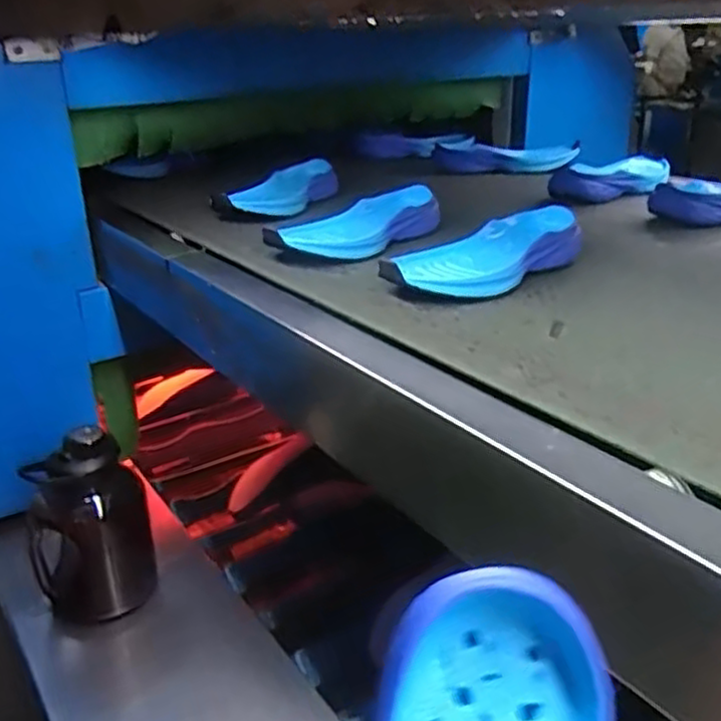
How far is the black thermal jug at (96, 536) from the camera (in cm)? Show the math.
Edge pixels: (72, 430), (104, 622)
Actual span ≈ 22.8 cm
Span in pixels = sqrt((104 - 72)^2 + (622 - 430)^2) = 195 px
Focal length ≈ 740 px
Distance = focal length * actual span / span in pixels = 740 * 22.8 / 195 = 86.5 cm
